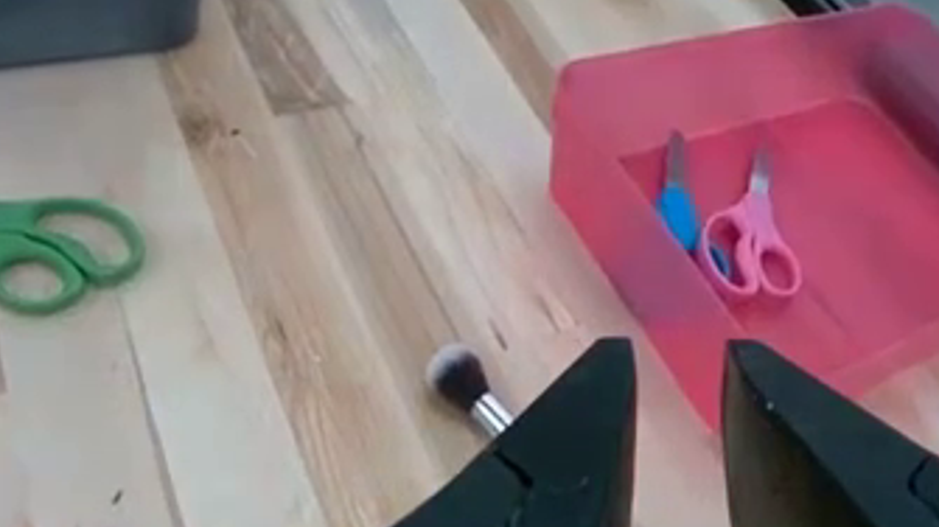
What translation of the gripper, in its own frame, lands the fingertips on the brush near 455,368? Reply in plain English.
It's 0.066 m to the left, 0.127 m down and 0.224 m forward in the gripper's frame.
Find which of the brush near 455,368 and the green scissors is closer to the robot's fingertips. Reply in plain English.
The nearer one: the brush.
